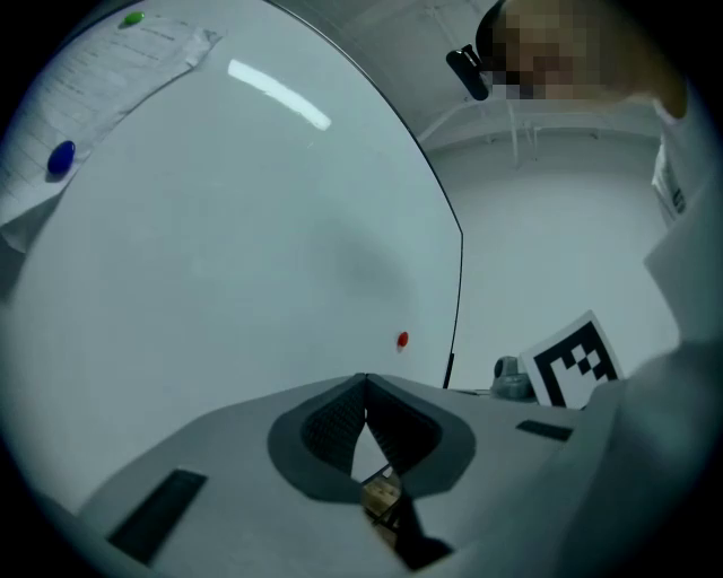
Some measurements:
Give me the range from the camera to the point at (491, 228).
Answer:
120.5 cm
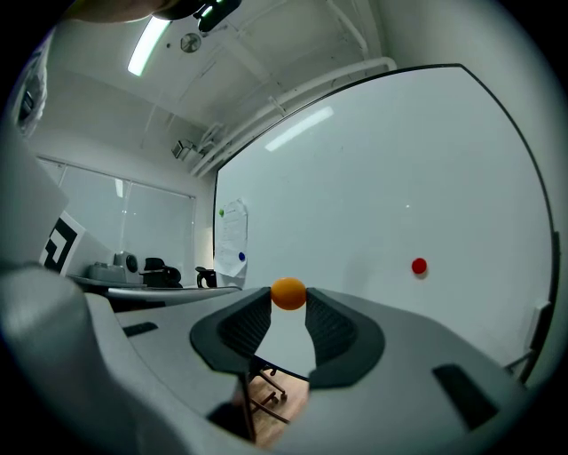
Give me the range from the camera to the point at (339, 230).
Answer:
28.4 cm
